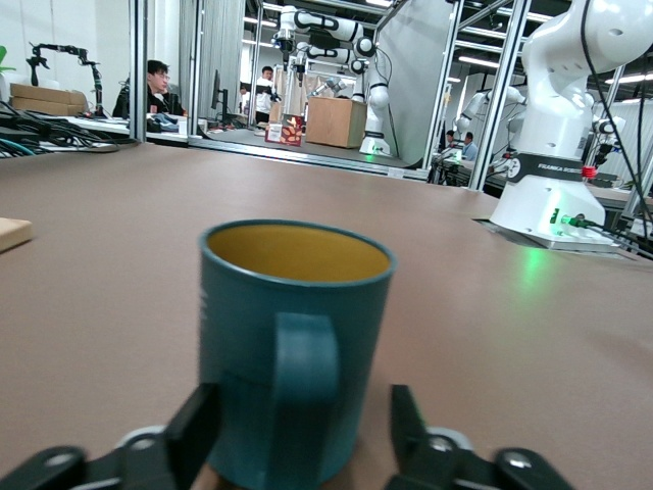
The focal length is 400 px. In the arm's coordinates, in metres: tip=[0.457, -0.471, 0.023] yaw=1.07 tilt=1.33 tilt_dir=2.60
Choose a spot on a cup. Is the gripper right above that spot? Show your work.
Cup: at (295, 307)
Where the gripper would land: (297, 458)
Offset right in the image ≈ -0.008 m
Offset up in the image ≈ -0.027 m, ignoring height (the point only appears above the landing spot because of the viewpoint)
Image right, in the arm's axes = (cos(yaw), sin(yaw)) = (cos(1.07), sin(1.07)) = (0.480, 0.877)
Image up, in the arm's axes = (-sin(yaw), cos(yaw)) = (-0.877, 0.480)
Move = offset right · image right + offset up · image up = -0.008 · (0.480, 0.877) + (-0.027) · (-0.877, 0.480) = (0.020, -0.020) m
Target = tip + move = (0.457, -0.471) + (0.020, -0.020) = (0.477, -0.491) m
Distance to move = √(0.020² + (-0.020)²) = 0.028 m
Lined up (within 0.02 m)? 0.028 ≥ 0.02, so no
